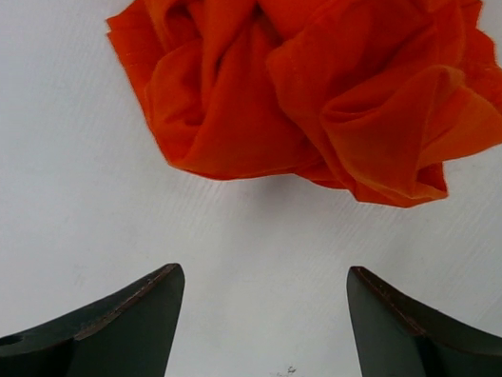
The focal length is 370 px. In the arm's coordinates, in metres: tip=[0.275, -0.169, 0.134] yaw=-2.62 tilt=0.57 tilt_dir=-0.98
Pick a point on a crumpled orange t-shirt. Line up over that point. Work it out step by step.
Crumpled orange t-shirt: at (311, 90)
Where the gripper would land: (278, 201)
Error right in the image ≈ 0.018 m
Error up in the image ≈ 0.070 m
Image right, in the arm's axes = (cos(yaw), sin(yaw)) = (cos(-2.62), sin(-2.62)) = (-0.867, -0.498)
Image up, in the arm's axes = (-sin(yaw), cos(yaw)) = (0.498, -0.867)
Move = error right × image right + error up × image up = 0.018 × (-0.867, -0.498) + 0.070 × (0.498, -0.867) = (0.019, -0.070) m
Goal = tip + move = (0.275, -0.169) + (0.019, -0.070) = (0.294, -0.239) m
Length of the move = √(0.019² + (-0.070)²) = 0.073 m
Lined up to begin with (within 0.02 m)? 0.073 ≥ 0.02, so no
